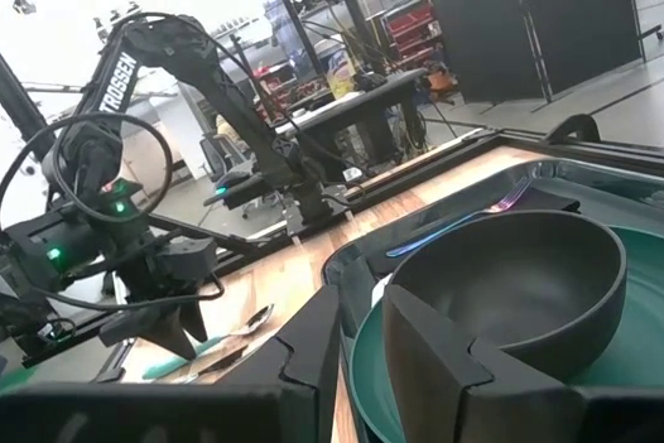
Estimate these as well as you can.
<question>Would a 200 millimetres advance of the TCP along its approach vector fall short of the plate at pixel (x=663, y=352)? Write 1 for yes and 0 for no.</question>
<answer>0</answer>
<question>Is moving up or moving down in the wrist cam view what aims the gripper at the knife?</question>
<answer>Down.</answer>
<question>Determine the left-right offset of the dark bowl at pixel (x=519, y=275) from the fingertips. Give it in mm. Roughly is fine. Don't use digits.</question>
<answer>One hundred forty-six millimetres right.</answer>
